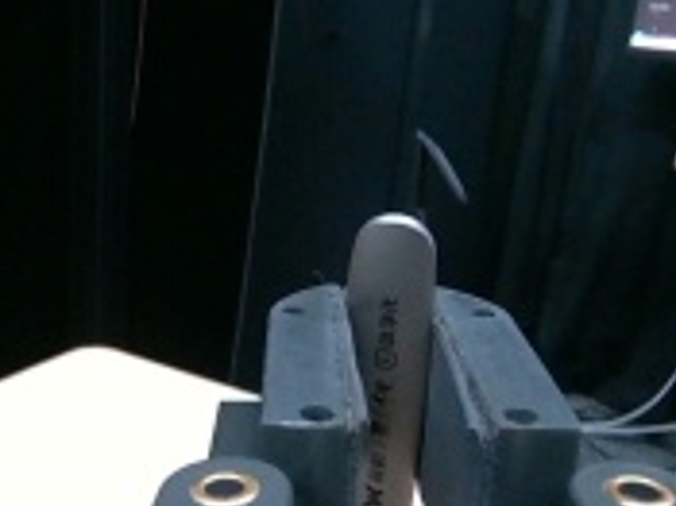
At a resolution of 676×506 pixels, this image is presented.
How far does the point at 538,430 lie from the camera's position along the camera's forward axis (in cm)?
7.4

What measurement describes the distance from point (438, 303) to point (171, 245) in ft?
4.945

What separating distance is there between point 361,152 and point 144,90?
16.04 inches

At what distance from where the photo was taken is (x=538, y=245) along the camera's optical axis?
6.960 feet

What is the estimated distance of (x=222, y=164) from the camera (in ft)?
4.915

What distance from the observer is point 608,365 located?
2.060m

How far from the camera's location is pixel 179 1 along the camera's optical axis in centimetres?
145.0

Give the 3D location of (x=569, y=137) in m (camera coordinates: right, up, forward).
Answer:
(0.550, 0.274, 2.042)

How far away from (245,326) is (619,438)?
93.0cm

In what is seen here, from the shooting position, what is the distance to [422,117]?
1.610 m

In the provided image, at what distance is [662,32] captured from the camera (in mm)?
1688

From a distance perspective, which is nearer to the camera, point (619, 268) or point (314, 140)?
point (314, 140)

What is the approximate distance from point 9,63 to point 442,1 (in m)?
0.774

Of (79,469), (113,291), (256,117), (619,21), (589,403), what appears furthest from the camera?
(589,403)

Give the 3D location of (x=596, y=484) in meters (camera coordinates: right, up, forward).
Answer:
(0.022, -0.020, 0.071)

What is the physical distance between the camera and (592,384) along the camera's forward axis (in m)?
2.088

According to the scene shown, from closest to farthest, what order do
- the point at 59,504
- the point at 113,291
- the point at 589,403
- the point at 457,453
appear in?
1. the point at 457,453
2. the point at 59,504
3. the point at 113,291
4. the point at 589,403

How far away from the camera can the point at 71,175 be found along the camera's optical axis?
1510 mm

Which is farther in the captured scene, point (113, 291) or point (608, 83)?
point (608, 83)

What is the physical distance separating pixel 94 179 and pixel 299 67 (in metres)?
0.431

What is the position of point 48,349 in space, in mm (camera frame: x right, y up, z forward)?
(-559, -187, 1590)

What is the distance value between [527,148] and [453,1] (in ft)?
1.890
